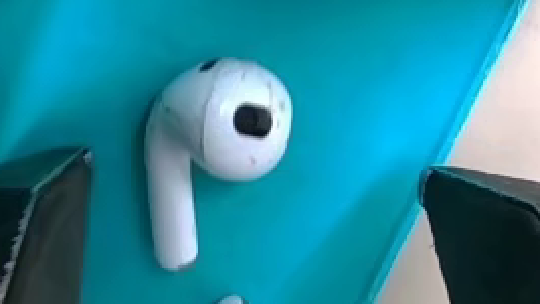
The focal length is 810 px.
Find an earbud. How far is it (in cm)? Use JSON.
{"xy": [223, 116], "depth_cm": 9.3}
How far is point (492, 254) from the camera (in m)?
0.087
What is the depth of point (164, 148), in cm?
10.0
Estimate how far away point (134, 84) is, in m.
0.101
